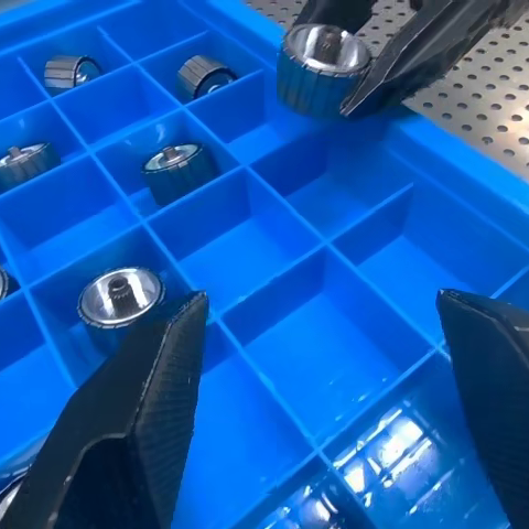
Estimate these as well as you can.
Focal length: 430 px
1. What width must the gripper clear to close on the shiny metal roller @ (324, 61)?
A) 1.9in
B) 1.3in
B
